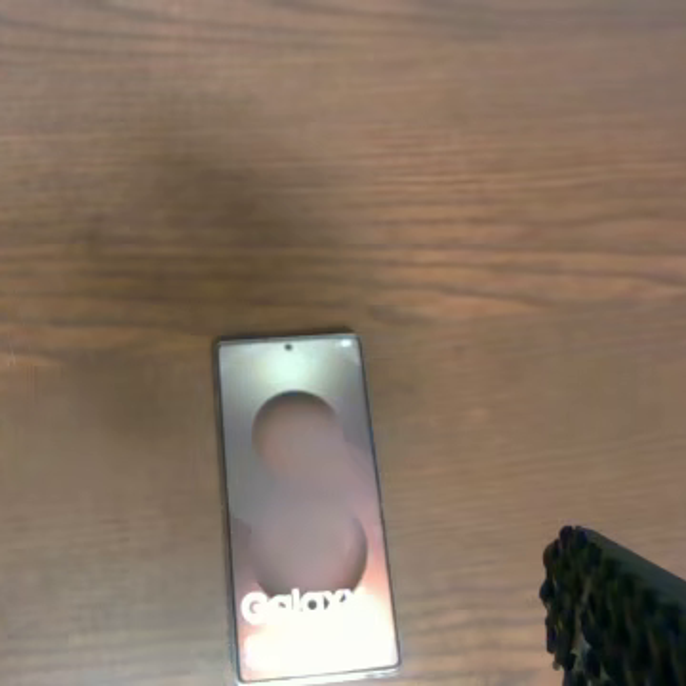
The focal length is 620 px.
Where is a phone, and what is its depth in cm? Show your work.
Pixel: (313, 608)
Edges: (227, 514), (379, 504)
Apparent size = sqrt((379 - 227)**2 + (514 - 504)**2) = 152 px
Real size ~ 7.7 cm
Depth = focal length * real size / apparent size = 620 * 7.7 / 152 = 31.4 cm
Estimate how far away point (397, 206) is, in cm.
36.5
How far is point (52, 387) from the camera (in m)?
0.317
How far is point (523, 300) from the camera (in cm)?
35.4
